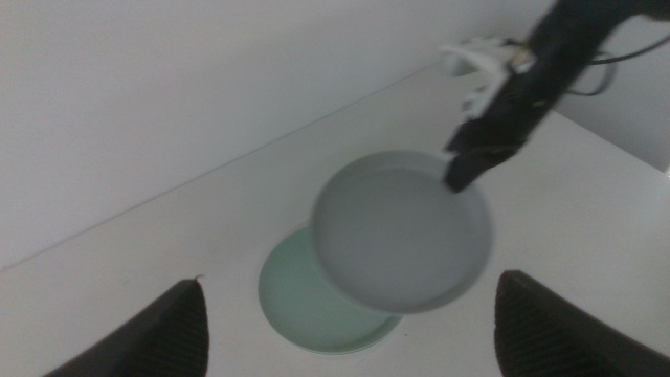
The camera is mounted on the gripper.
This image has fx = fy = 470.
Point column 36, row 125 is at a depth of 53.7 centimetres.
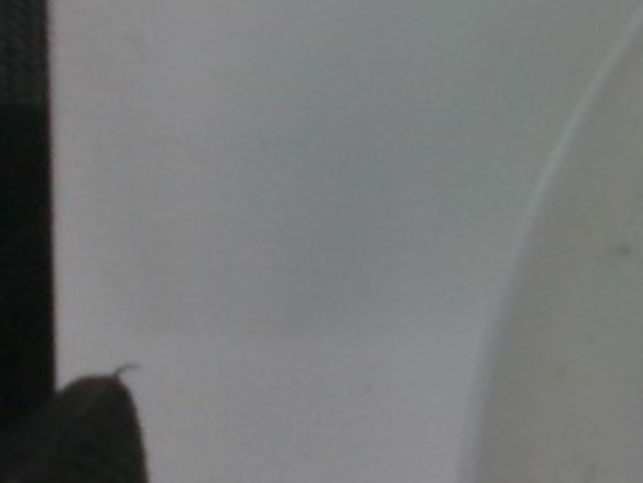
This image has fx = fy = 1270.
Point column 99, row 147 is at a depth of 14.1 centimetres.
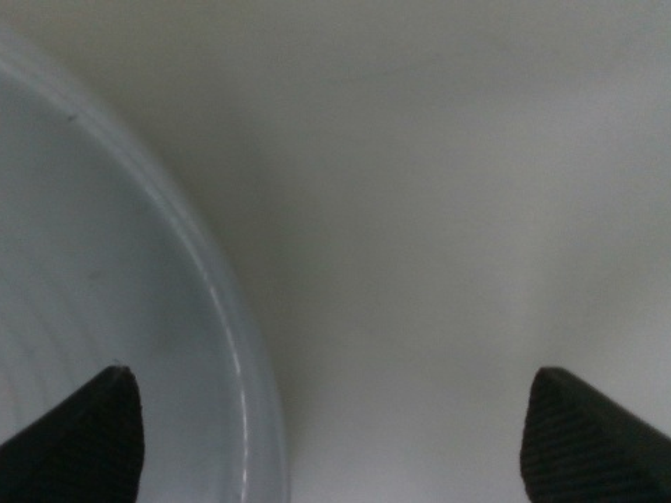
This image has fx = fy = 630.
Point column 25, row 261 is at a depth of 12.6 centimetres.
